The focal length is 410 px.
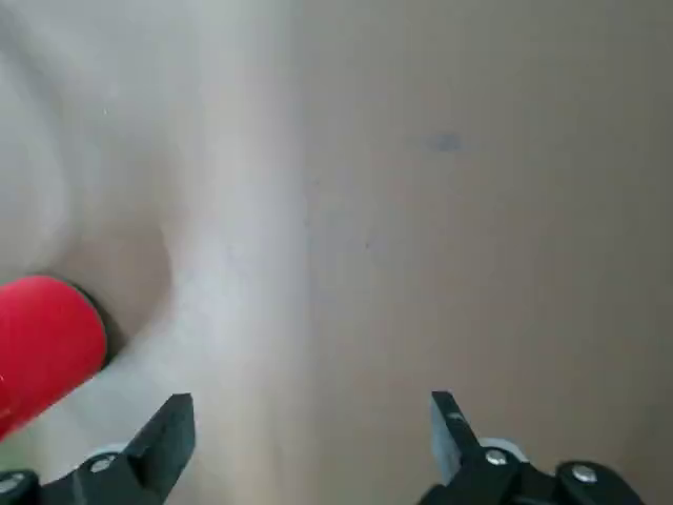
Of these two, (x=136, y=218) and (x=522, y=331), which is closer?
(x=522, y=331)

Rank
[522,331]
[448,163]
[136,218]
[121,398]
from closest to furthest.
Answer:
[448,163], [522,331], [136,218], [121,398]

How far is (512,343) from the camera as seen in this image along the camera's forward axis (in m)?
0.528

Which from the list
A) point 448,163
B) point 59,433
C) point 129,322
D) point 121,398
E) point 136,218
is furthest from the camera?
point 59,433

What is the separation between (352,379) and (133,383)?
1.171 feet

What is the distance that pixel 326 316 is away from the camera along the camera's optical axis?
0.561 meters

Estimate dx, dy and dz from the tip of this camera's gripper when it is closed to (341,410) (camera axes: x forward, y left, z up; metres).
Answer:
(0.441, -0.013, -0.175)

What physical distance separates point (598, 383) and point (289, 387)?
1.370ft

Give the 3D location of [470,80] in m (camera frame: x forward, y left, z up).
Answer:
(0.458, -0.150, 0.197)

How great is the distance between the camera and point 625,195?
46.1 cm

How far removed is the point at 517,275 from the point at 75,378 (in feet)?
2.013

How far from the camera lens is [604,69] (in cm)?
43.4

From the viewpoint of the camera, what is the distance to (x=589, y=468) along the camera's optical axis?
90mm

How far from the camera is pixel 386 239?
520 millimetres

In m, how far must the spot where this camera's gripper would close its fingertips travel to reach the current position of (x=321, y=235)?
0.386

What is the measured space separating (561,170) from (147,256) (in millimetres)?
552

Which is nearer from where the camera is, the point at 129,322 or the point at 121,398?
the point at 129,322

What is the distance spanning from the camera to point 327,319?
562 millimetres

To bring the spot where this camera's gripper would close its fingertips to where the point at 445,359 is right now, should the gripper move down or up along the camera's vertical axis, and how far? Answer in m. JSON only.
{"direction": "down", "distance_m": 0.087}

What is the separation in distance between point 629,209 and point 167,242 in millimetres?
586

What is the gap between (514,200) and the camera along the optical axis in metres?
0.482

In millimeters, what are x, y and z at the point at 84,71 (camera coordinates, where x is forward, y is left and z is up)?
(528, 331, 240)

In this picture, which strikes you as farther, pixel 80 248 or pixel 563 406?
pixel 80 248

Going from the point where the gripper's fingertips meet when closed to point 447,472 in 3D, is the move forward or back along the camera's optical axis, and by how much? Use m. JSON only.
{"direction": "back", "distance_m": 0.032}

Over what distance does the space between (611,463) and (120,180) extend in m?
0.775

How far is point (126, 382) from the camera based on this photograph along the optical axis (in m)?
0.649

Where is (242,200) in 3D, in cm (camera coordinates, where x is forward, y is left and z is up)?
(53.8, 12.6, 7.1)
